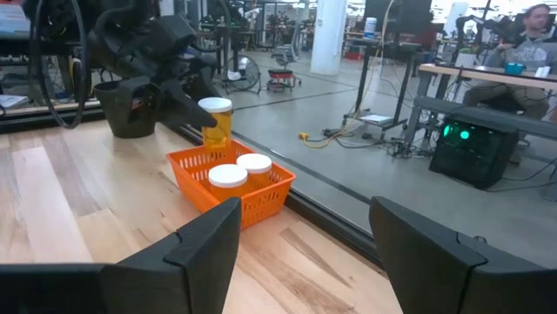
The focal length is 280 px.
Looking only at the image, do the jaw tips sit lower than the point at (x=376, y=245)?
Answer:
No.
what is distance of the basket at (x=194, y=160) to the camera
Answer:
The estimated depth of the basket at (x=194, y=160) from the camera is 41.8 cm.
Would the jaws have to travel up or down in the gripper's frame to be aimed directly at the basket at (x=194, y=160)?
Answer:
To aim directly at the basket at (x=194, y=160), the end effector must shift, in its own frame, down.
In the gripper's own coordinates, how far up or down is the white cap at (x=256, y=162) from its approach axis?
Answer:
The up/down offset of the white cap at (x=256, y=162) from the tool axis, in the end effector's frame, is 7.7 cm down.
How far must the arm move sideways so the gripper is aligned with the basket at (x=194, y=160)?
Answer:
For the fingers to line up with the basket at (x=194, y=160), the hand should shift 13.7 cm left.
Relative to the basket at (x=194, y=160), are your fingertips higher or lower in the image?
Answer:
The fingertips are lower in the image.
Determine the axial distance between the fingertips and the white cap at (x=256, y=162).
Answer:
Measured along the approach axis, the fingertips are short of the white cap at (x=256, y=162) by 24.4 cm.
